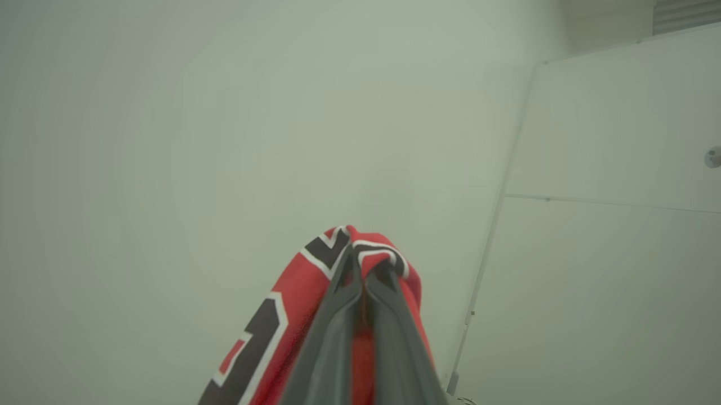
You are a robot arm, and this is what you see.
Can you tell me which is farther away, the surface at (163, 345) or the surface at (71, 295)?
surface at (163, 345)

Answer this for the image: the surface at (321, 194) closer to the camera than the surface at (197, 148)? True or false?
False.

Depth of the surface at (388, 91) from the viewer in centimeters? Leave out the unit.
69.8

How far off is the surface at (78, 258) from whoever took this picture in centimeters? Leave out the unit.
41.1

